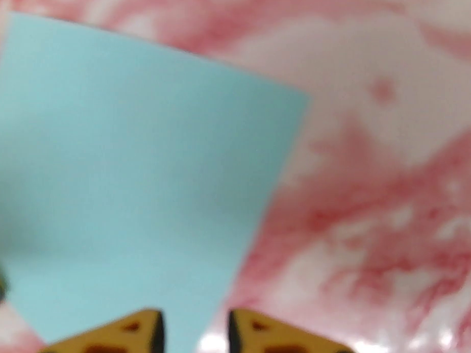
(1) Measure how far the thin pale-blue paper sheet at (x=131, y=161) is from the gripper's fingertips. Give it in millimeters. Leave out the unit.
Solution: 79
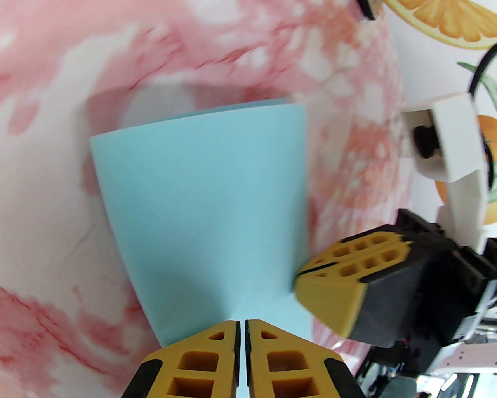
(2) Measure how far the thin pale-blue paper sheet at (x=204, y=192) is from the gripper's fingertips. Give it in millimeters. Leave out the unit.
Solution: 50
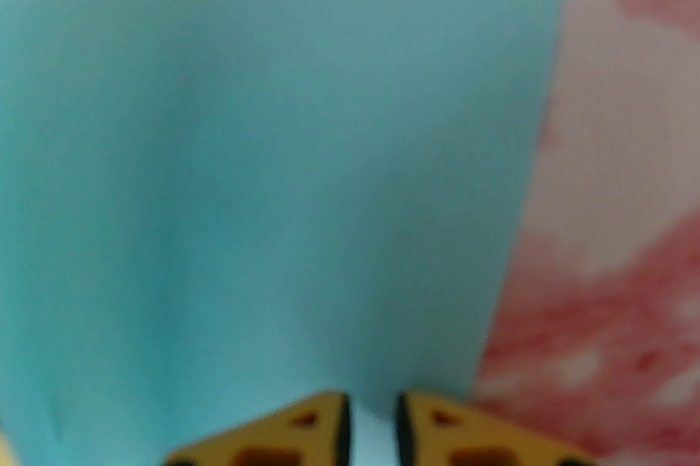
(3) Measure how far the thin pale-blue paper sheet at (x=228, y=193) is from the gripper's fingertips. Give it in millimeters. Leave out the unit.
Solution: 60
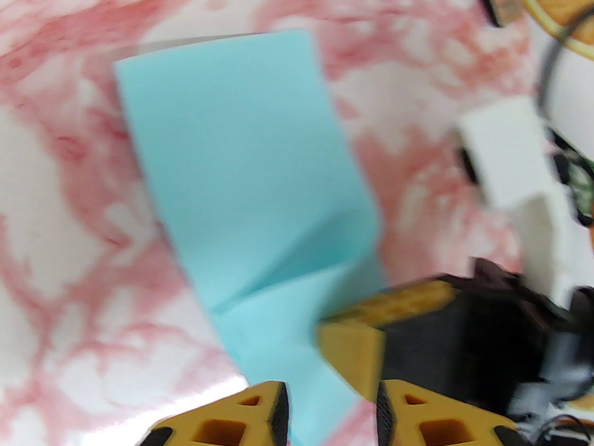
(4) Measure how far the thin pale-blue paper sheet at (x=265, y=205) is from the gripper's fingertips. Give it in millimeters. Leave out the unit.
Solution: 80
